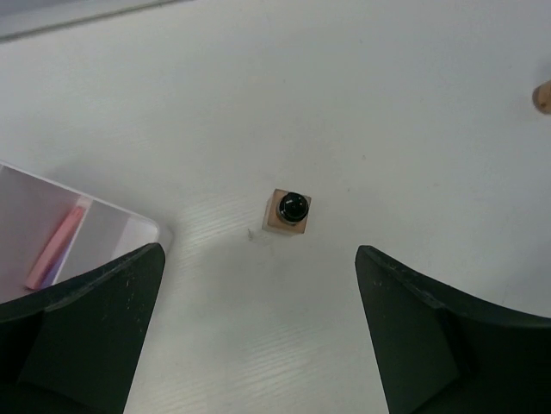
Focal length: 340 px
Prompt: Is the claim 'the box at x=103, y=226 is not on the left side of the photo' correct?
A) yes
B) no
Response: B

Prompt: One person says the bottle at x=290, y=212 is left of the pink stick at x=56, y=250 in the camera view; another says right. Which word did the correct person use: right or left?
A) right
B) left
Response: A

